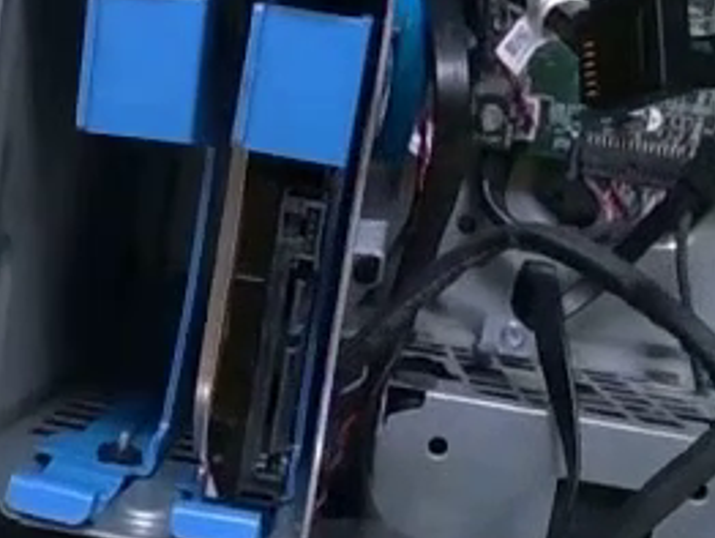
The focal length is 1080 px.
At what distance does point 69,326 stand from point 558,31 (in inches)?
5.50

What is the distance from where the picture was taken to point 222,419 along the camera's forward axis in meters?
0.202

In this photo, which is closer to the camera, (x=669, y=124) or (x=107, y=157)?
(x=107, y=157)

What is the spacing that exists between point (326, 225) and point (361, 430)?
0.069 meters

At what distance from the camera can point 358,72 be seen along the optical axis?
192 millimetres

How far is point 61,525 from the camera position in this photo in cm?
19.5

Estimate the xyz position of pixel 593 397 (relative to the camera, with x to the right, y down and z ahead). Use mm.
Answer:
(62, 34, 291)

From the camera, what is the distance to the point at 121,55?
191 mm

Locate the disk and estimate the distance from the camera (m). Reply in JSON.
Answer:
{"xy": [260, 304], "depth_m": 0.200}

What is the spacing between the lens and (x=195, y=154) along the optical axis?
33.6 centimetres

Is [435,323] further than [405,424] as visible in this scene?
Yes

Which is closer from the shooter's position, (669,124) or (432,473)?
(432,473)

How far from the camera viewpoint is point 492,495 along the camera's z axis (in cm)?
25.7

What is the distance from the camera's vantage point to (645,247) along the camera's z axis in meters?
0.320

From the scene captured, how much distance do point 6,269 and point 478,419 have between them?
0.113m

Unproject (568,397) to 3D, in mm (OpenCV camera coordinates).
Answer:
(47, 29, 249)

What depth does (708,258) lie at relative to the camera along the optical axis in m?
0.345

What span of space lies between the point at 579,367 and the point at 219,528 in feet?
0.568
